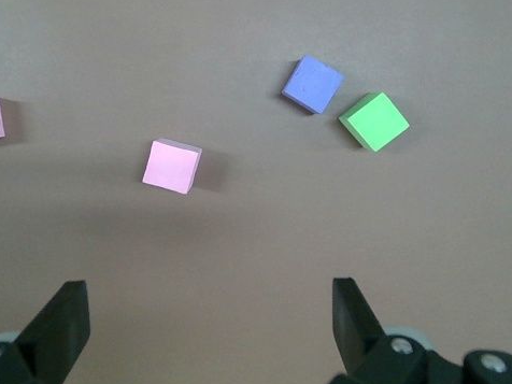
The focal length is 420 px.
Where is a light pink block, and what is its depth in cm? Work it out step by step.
Location: (173, 160)
Edge pixels: (165, 189), (178, 142)
Size in the image = sqrt((178 - 165)**2 + (189 - 142)**2) = 49 px
Physical size ~ 6.6 cm
Distance = focal length * physical size / size in the image = 420 * 6.6 / 49 = 56.6 cm
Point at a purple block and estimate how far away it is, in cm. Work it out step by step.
Location: (314, 82)
Edge pixels: (300, 105), (324, 64)
Size in the image = sqrt((324 - 300)**2 + (105 - 64)**2) = 48 px
Physical size ~ 6.2 cm
Distance = focal length * physical size / size in the image = 420 * 6.2 / 48 = 54.2 cm
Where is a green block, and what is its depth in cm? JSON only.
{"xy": [373, 119], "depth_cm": 55.0}
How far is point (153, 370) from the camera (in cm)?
64.4
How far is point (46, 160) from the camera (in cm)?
62.6
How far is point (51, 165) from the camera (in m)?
0.626
